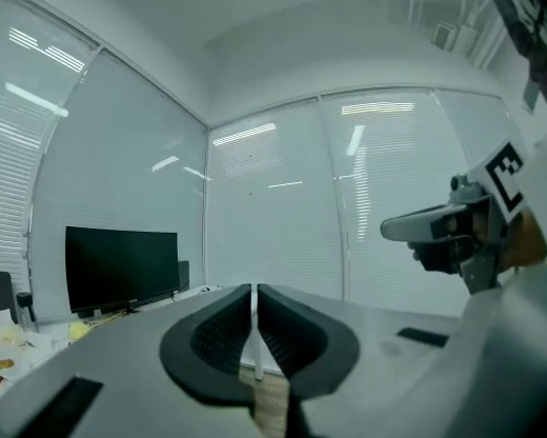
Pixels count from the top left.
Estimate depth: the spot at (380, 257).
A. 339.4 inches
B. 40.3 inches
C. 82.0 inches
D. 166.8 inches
B. 40.3 inches
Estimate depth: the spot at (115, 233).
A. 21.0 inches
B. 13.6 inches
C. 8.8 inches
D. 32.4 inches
A. 21.0 inches
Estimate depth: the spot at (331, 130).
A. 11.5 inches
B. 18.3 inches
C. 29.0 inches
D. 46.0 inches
D. 46.0 inches
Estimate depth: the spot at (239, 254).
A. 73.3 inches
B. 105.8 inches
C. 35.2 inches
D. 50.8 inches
D. 50.8 inches
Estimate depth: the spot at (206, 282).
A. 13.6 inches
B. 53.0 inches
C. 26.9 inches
B. 53.0 inches
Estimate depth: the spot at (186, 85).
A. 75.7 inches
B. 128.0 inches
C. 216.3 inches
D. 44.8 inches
D. 44.8 inches
